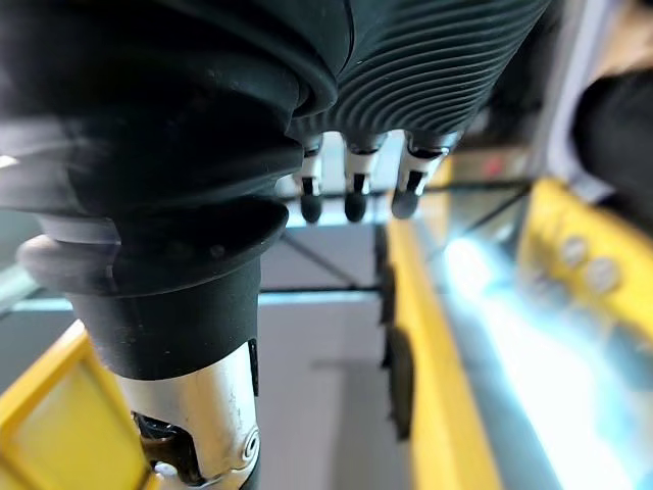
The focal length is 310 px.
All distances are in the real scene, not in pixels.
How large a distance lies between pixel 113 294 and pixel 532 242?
3.784 feet

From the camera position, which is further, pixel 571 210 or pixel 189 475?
pixel 571 210

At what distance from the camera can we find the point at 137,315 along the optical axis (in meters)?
0.063

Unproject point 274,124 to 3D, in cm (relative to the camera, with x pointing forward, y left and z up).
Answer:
(6.5, 0.9, 2.8)

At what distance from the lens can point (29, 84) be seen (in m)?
0.043

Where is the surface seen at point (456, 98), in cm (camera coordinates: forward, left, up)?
(9.8, -4.4, 5.0)

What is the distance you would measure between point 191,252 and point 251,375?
45 mm

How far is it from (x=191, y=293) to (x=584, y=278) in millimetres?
953

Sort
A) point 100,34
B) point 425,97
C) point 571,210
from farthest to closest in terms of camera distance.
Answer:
point 571,210
point 425,97
point 100,34

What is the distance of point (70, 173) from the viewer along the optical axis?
48 mm

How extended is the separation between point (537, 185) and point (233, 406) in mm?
1147

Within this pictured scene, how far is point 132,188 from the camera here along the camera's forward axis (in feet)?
0.160

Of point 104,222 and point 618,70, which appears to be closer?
point 104,222

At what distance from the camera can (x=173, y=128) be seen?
5.1 centimetres

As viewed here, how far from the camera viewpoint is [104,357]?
0.070 metres

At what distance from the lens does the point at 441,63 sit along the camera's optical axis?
0.086 metres

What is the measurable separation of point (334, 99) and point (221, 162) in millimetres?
36

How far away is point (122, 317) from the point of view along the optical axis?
6.3 cm

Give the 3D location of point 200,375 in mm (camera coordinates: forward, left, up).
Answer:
(76, 29, -29)

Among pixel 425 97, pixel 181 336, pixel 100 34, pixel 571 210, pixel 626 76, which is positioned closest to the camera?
pixel 100 34

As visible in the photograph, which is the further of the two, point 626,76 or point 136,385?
point 626,76

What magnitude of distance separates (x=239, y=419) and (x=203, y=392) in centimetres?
1.6

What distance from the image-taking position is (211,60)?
50 millimetres
